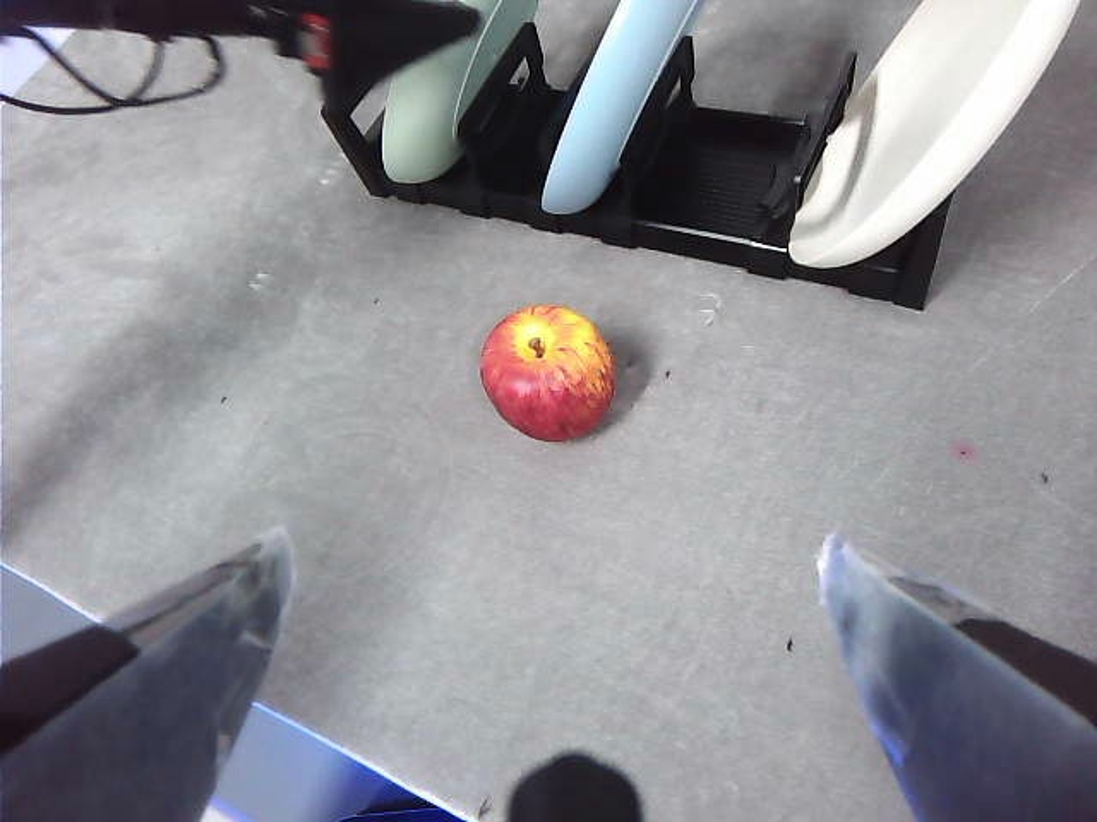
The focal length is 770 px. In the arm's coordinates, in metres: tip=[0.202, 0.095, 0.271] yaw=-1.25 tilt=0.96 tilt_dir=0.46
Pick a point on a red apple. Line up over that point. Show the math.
Red apple: at (545, 360)
Spot straight below the gripper: (670, 779)
Error right in the picture ~ -0.045 m
Error up in the picture ~ 0.190 m
Picture right, in the arm's axes = (cos(yaw), sin(yaw)) = (cos(-1.25), sin(-1.25)) = (0.315, -0.949)
Picture up, in the arm's axes = (-sin(yaw), cos(yaw)) = (0.949, 0.315)
Move = error right * picture right + error up * picture up = -0.045 * (0.315, -0.949) + 0.190 * (0.949, 0.315) = (0.166, 0.103) m
Goal = tip + move = (0.202, 0.095) + (0.166, 0.103) = (0.368, 0.198) m
Distance to move = sqrt(0.166**2 + 0.103**2) = 0.195 m
Lined up already (within 0.02 m)? 0.195 >= 0.02, so no
